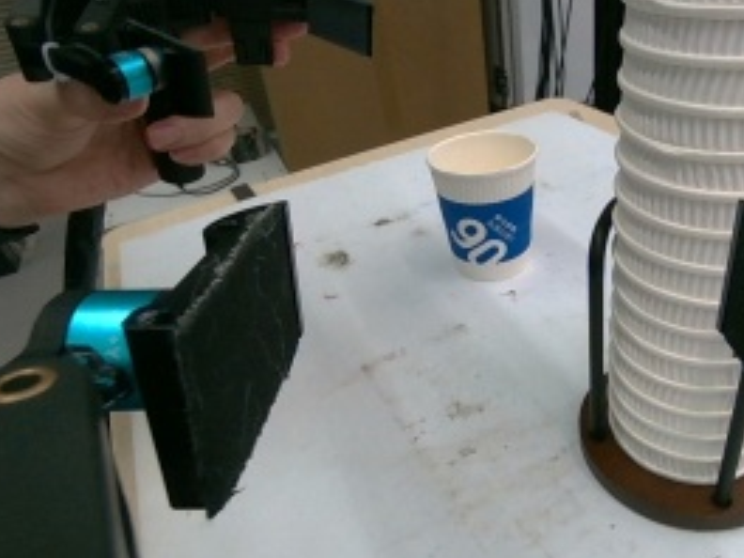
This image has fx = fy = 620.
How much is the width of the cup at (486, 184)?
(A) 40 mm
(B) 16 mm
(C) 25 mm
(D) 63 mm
D
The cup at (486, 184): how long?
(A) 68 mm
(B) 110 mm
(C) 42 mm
B
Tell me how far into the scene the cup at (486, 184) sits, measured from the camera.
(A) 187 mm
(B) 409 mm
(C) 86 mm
B
